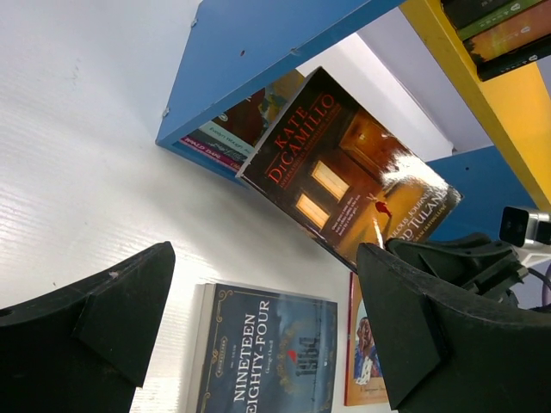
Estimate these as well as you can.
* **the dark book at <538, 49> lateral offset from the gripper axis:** Right: 15.5 centimetres.
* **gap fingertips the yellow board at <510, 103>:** 25.4 centimetres.
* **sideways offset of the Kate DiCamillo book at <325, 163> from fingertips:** Right: 5.1 centimetres.
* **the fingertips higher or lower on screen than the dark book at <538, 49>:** Lower.
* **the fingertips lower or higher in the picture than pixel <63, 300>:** Higher.
